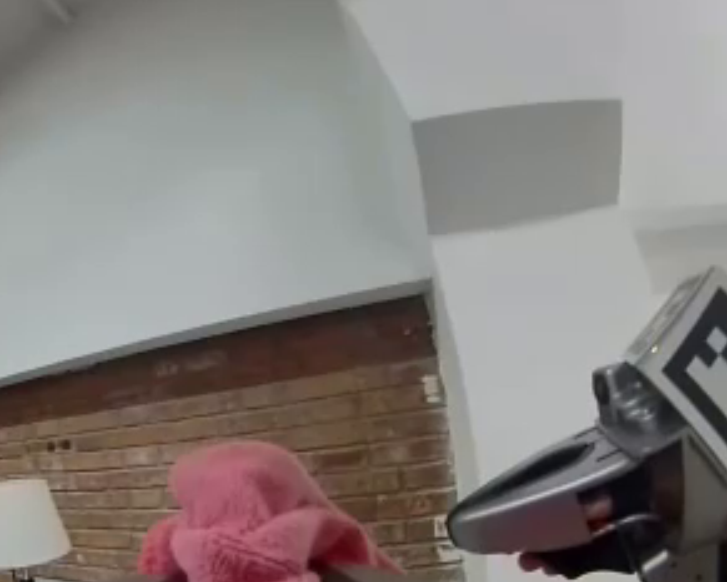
The surface at <161, 400> is at a depth of 835 mm.
Measured from the camera, the surface at <148, 73> sits behind the surface at <111, 538> by 335 mm.
The straight-line distance between the surface at <111, 538> and the surface at <348, 495> is 668 mm.
The range from the camera to the surface at <445, 161> is 688 mm.
The 3D distance between the surface at <148, 73> and the surface at <445, 161> comes to 975 mm.
From the lens, the surface at <231, 258> is about 807 mm away.
The distance from the camera to the surface at <348, 495> is 768 mm.
